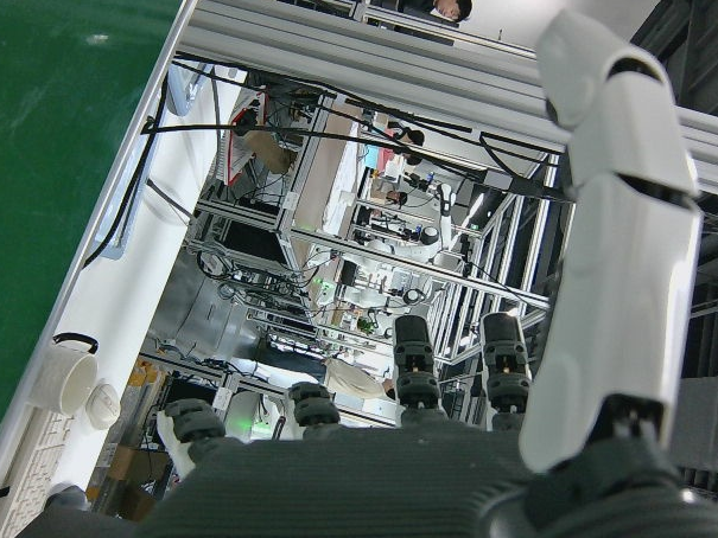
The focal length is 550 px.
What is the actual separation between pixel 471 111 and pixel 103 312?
715 millimetres

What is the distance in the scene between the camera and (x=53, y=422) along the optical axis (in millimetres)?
834

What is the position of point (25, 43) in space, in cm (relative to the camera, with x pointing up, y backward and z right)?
(9.2, -22.6, -13.6)

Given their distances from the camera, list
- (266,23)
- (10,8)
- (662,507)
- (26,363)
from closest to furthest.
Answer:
(662,507) → (10,8) → (26,363) → (266,23)

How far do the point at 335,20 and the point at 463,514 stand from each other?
50.1cm

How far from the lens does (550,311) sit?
9.0 cm

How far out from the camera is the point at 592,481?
7.5 centimetres

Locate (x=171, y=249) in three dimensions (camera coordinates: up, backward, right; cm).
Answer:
(4.1, -116.4, -39.3)

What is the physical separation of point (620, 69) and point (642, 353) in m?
0.05

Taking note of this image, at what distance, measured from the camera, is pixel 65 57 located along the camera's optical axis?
0.25 meters

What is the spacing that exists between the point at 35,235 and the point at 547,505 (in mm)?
266

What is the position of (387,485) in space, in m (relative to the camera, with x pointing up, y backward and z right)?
(-0.035, -0.088, 0.005)

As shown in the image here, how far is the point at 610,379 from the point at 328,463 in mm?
48

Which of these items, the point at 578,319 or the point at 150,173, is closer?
the point at 578,319

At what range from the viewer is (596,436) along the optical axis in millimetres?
78

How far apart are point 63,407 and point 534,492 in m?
0.80

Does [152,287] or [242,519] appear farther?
[152,287]

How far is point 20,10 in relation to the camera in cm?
22.0

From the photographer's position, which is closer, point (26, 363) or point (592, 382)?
point (592, 382)

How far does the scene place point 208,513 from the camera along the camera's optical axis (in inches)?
3.21

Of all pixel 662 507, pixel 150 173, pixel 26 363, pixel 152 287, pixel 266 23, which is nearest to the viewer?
pixel 662 507

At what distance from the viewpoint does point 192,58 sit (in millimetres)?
518

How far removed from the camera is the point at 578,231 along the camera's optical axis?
0.09m
